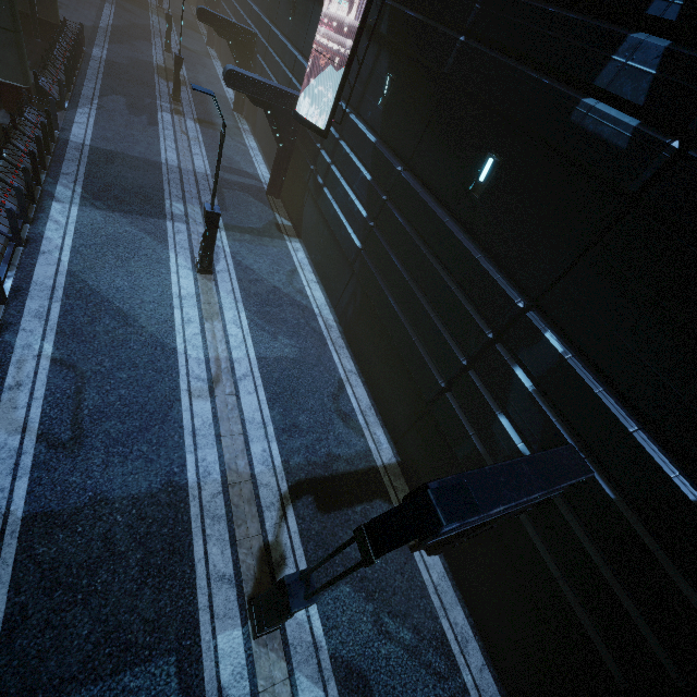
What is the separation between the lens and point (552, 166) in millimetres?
6770

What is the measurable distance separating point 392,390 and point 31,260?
11370mm

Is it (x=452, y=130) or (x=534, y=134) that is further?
(x=452, y=130)

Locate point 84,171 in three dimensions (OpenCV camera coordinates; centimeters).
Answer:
(-1057, -708, 1395)

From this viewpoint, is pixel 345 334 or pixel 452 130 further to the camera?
pixel 345 334

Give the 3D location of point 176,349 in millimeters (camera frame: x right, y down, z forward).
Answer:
(-4995, 16, 10148)

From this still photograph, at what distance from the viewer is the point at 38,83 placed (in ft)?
50.8

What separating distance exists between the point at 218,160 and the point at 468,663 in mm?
14411

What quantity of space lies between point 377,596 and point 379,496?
7.57 ft

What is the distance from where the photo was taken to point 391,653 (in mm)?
7277

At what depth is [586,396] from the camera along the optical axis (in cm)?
606

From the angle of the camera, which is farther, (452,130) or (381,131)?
(381,131)

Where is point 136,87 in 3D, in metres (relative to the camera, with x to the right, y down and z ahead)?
(-13.11, -16.14, 21.56)

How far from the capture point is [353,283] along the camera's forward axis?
13023mm

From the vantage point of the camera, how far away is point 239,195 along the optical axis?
17656mm

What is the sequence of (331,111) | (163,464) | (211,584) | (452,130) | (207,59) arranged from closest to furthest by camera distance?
(211,584), (163,464), (452,130), (331,111), (207,59)

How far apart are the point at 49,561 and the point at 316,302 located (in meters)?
10.7

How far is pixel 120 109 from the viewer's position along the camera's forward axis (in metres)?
18.8

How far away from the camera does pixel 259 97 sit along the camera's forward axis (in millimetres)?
15328

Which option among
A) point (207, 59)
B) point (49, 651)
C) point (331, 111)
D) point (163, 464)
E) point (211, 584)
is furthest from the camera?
point (207, 59)

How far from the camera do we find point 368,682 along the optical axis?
269 inches

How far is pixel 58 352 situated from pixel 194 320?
3.50 metres

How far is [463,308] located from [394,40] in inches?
348
